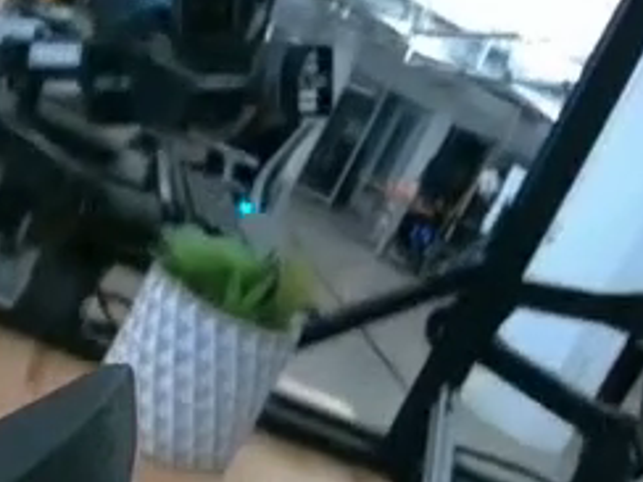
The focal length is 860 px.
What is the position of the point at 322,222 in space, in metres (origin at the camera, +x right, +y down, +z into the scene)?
(0.006, -0.088, 4.142)

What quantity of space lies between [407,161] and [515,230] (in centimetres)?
343.6

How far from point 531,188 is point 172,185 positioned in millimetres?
332

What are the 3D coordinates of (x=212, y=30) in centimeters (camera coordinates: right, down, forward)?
(-7.6, -14.6, 59.3)

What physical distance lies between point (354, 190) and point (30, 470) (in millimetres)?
4285

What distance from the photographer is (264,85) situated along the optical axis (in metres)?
0.62

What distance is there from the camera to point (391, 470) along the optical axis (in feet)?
2.42

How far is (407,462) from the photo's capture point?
76.5cm

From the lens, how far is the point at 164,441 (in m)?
0.58

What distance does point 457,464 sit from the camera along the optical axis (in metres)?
0.85

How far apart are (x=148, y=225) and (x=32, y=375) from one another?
207mm

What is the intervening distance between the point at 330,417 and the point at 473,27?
3.87 metres

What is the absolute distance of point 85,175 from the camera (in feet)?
2.29

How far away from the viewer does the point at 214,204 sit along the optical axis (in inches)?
27.11

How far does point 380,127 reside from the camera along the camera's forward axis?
14.332ft

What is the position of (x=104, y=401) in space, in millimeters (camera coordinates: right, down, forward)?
(-24, 17, 92)

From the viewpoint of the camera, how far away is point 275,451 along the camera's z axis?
624 mm
